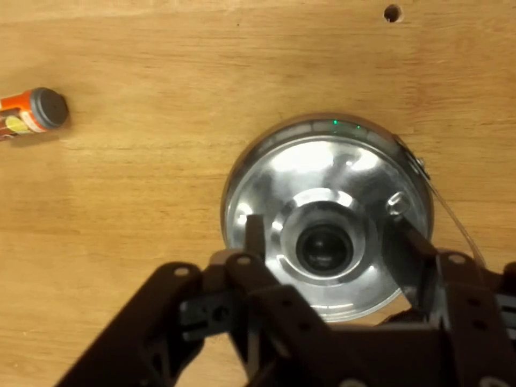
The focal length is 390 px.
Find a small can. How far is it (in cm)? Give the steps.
Position in the image: (29, 113)
Edges: (14, 95), (25, 134)
Size in the image = sqrt((25 - 14)**2 + (134 - 95)**2) = 41 px
Physical size ~ 2.6 cm
Distance = focal length * physical size / size in the image = 390 * 2.6 / 41 = 24.7 cm
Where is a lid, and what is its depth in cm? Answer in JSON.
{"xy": [323, 175], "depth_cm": 17.1}
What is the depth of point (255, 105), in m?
0.259
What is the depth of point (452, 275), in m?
0.116
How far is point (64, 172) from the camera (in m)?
0.298
